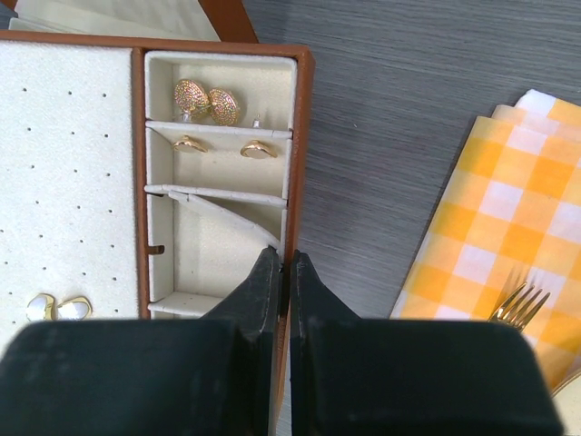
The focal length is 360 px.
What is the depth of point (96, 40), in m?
0.124
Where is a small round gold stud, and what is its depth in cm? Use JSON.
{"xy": [255, 150], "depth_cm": 13.1}
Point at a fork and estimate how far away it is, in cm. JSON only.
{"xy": [515, 313], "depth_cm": 26.9}
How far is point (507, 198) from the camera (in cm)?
26.6
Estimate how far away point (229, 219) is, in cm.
13.8
